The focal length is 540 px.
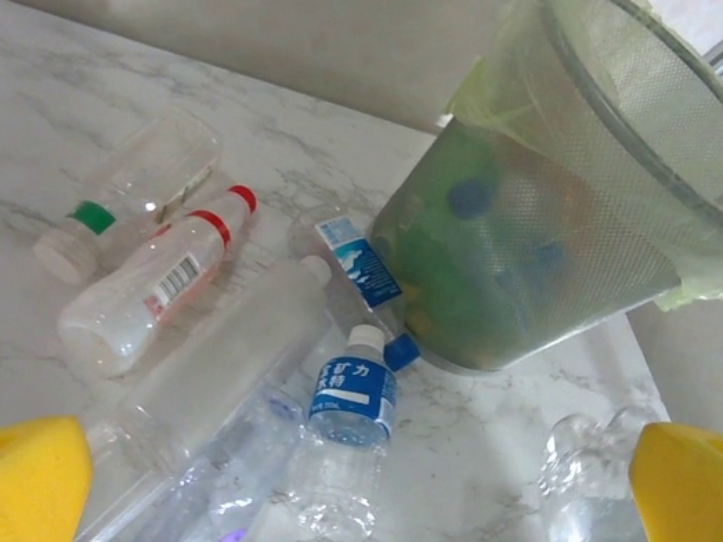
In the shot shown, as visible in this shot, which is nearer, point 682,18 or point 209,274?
point 209,274

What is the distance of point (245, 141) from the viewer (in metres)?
0.55

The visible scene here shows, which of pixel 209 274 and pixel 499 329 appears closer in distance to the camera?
pixel 209 274

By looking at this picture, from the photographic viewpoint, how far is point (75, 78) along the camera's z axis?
0.48m

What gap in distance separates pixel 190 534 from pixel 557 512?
217mm

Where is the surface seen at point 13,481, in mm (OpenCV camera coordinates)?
(-49, 29, 74)

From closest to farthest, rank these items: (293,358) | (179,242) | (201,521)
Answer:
(201,521), (179,242), (293,358)

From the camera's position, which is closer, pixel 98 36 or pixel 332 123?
pixel 98 36

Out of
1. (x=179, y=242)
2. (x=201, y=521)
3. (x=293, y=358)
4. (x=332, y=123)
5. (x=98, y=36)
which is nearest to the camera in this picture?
(x=201, y=521)

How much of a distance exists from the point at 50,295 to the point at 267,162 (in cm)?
25.0

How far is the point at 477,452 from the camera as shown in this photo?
501 millimetres

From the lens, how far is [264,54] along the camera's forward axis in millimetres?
615

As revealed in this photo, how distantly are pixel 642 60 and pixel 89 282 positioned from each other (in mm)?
509

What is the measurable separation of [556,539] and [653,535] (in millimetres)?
141

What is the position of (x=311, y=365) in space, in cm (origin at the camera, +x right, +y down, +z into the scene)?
(-4.3, 8.1, 46.0)

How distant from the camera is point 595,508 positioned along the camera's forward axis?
0.714ft

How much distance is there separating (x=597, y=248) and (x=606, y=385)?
34.6cm

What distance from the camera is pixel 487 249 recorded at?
1.372ft

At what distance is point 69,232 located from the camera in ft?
1.20

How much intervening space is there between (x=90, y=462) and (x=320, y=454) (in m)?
0.34

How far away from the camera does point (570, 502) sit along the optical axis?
8.72 inches

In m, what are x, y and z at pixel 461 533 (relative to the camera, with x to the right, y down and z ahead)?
(0.083, 0.220, 0.449)

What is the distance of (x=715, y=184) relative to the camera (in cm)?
47.9
